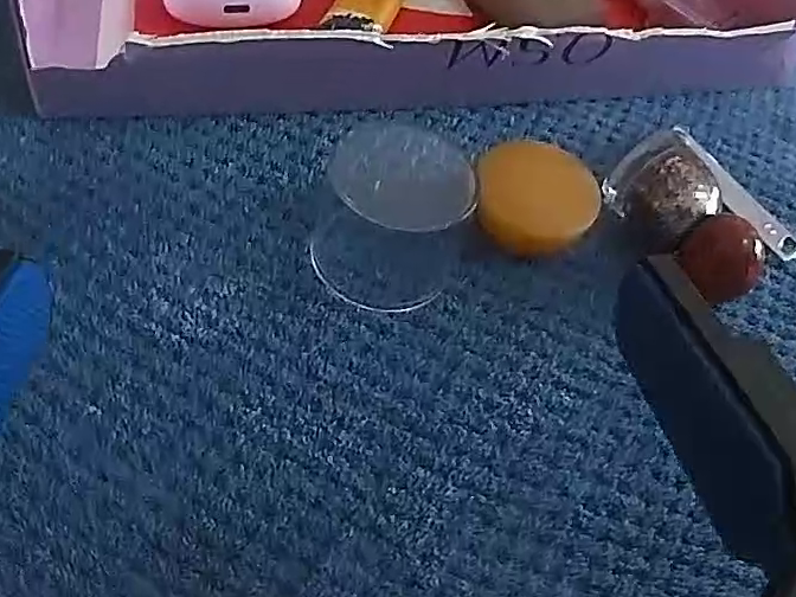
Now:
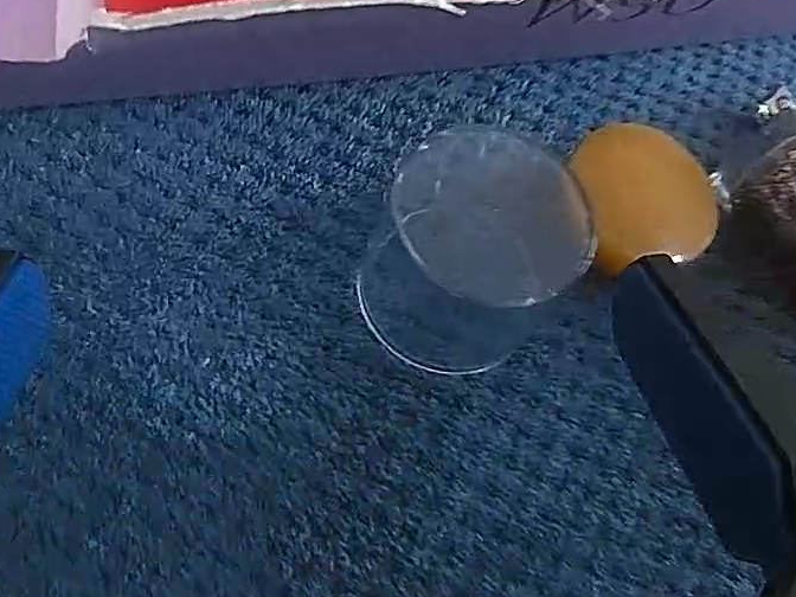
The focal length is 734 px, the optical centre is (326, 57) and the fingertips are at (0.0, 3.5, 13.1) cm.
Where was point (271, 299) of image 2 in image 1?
[245, 251]
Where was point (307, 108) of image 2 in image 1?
[282, 129]
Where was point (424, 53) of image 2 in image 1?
[372, 91]
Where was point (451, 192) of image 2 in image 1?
[374, 162]
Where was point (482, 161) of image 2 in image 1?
[405, 150]
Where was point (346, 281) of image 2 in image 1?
[302, 243]
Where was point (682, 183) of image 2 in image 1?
[569, 179]
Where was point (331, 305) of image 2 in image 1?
[289, 257]
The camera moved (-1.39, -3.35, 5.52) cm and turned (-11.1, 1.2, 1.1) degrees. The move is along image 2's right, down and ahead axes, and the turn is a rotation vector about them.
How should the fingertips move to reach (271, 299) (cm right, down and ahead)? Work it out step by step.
In image 1: (245, 251)
Lens distortion: small
Corrected for the turn = (245, 251) rotated by (11.1, -1.2, -1.1) degrees = (234, 106)
Shift in y = 106 - 299 = -193 px
Pixels from centre = 106 - 57 = 49 px
Depth = (focal length × move down - pixels from centre × move ahead) / shift = (734 × (-3.35) - 49 × 5.52) / (-193) = (-2458.9 - 270.48) / (-193) = -2729.38 / (-193) = 14.1 cm
Right of the camera ≈ -1.1 cm
Down from the camera ≈ 4.8 cm
From the fingertips = (right, down, depth) - fingertips = (-1.1, 4.8, 14.1) - (0.0, 3.5, 13.1) = (-1.1, 1.3, 1.0) cm
Would the fingertips close on that exact spot? maybe
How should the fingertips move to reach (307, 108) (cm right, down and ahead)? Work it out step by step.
In image 1: (282, 129)
Lens distortion: small
Corrected for the turn = (282, 129) rotated by (11.1, -1.2, -1.1) degrees = (267, -13)
Shift in y = -13 - 108 = -121 px
Pixels from centre = -13 - 57 = -70 px
Depth = (focal length × move down - pixels from centre × move ahead) / shift = (734 × (-3.35) - (-70) × 5.52) / (-121) = (-2458.9 - (-386.4)) / (-121) = -2072.5 / (-121) = 17.1 cm
Right of the camera = (x - centre x) × depth / focal length = (307 - 326) × 17.1 / 734 = -0.4 cm
Down from the camera = (y - centre y) × depth / focal length = (108 - 57) × 17.1 / 734 = 1.2 cm
From the fingertips = (right, down, depth) - fingertips = (-0.4, 1.2, 17.1) - (0.0, 3.5, 13.1) = (-0.4, -2.3, 4.0) cm
Would the fingertips close on that exact spot? no
